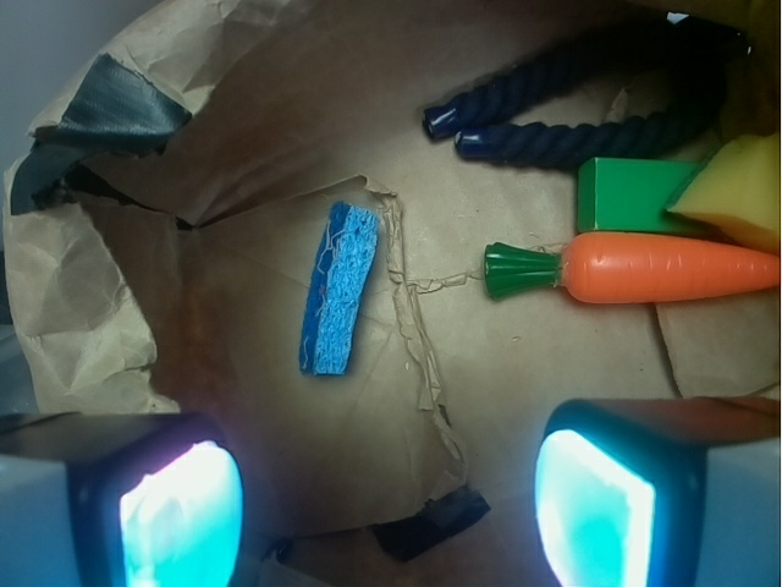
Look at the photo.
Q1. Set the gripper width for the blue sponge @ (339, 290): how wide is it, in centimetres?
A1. Looks like 2.1 centimetres.

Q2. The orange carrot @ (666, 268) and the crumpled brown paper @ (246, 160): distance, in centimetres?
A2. ~17.8 centimetres

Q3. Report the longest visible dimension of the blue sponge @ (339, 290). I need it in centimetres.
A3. 6.9 centimetres end to end.

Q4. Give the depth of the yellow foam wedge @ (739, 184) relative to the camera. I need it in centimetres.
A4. The yellow foam wedge @ (739, 184) sits about 13.0 centimetres away.

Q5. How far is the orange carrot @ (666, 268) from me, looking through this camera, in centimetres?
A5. The depth is 14.9 centimetres.

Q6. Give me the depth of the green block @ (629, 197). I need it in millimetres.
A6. The depth is 155 millimetres.

